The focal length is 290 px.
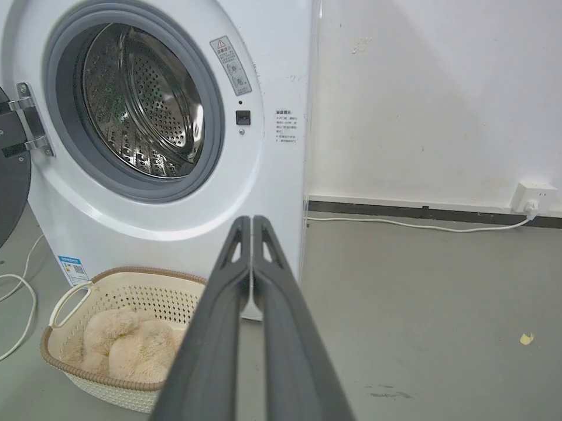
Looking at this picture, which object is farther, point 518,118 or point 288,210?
point 518,118

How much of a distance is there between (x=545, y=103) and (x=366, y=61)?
0.495 metres

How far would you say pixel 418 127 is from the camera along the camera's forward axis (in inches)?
35.76

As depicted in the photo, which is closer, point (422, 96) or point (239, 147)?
point (239, 147)

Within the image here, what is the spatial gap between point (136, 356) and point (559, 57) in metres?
1.199

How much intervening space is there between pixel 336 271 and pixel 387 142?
434 millimetres

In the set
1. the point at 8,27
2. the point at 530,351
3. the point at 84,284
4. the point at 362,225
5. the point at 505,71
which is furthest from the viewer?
the point at 362,225

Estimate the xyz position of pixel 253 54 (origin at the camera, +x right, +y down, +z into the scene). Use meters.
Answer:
(-0.035, -0.203, 0.370)

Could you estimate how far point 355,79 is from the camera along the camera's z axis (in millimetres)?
859

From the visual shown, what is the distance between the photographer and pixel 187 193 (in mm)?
521

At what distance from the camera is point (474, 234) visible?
98.7 centimetres

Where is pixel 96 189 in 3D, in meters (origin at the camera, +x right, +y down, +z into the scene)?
(-0.376, -0.044, 0.547)

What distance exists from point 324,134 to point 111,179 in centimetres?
65.9

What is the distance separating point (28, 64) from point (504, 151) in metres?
1.191

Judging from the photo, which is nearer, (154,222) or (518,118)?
(154,222)

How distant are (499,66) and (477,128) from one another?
0.167m

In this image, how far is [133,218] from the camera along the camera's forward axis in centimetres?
56.9

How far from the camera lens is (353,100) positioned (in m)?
0.890

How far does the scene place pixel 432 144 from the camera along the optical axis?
36.50 inches

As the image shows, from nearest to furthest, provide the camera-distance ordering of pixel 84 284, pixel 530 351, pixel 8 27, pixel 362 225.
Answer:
1. pixel 8 27
2. pixel 84 284
3. pixel 530 351
4. pixel 362 225

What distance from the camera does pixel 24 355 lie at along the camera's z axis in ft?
1.878

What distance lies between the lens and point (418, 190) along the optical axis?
101.1 centimetres

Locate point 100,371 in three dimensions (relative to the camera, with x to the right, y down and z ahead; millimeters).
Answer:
(-325, 292, 481)
